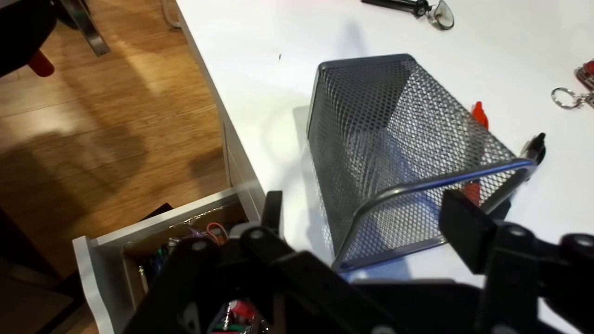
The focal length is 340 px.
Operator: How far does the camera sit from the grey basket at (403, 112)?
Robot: 22.4 cm.
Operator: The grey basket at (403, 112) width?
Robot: 12.0 cm.
